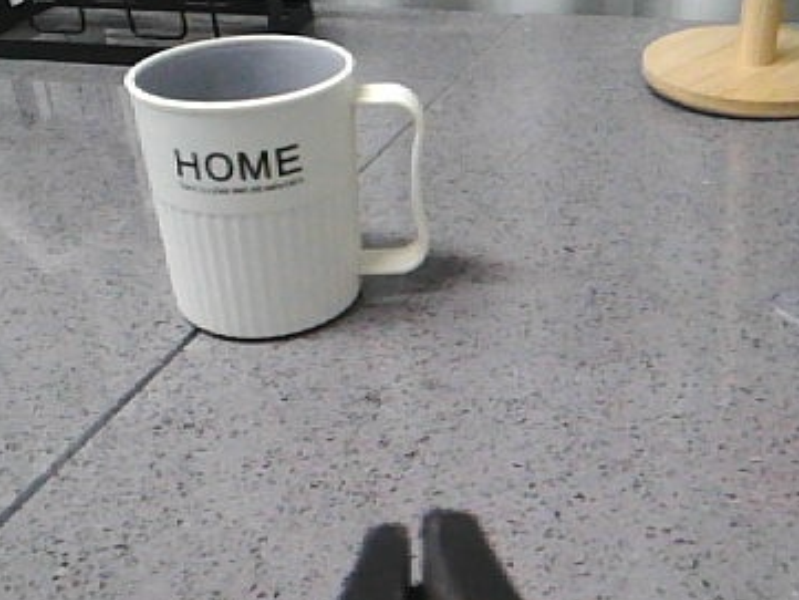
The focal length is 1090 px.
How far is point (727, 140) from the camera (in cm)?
56.7
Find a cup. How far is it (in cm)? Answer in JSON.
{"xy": [244, 120], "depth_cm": 36.8}
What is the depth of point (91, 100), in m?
0.665
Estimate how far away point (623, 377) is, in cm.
38.5
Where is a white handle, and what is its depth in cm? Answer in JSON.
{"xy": [377, 260], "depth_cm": 44.0}
